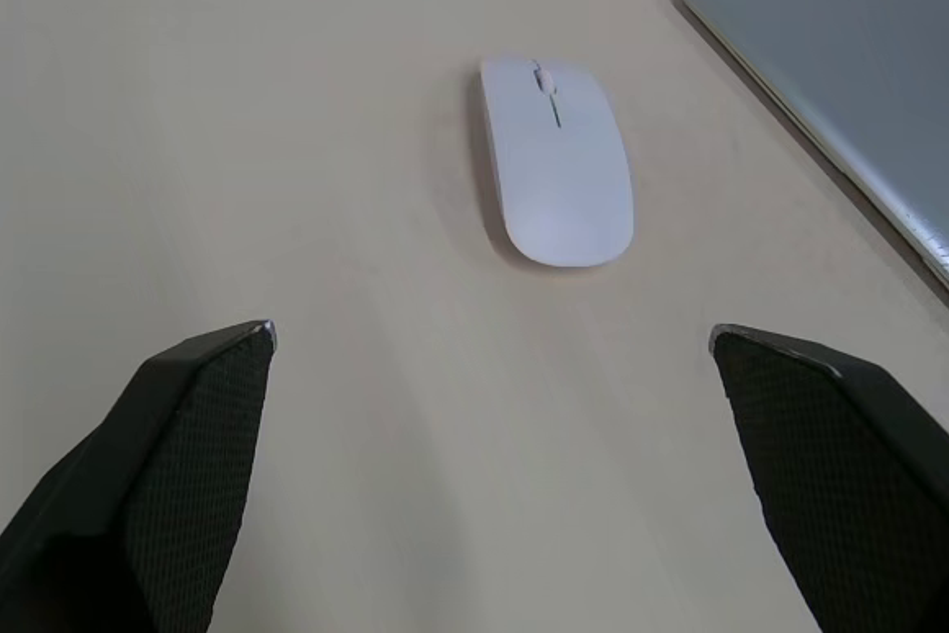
> Tell me the width of the mouse in the real world.
57 millimeters wide.
> Quick one: depth of the mouse?
259 millimeters.
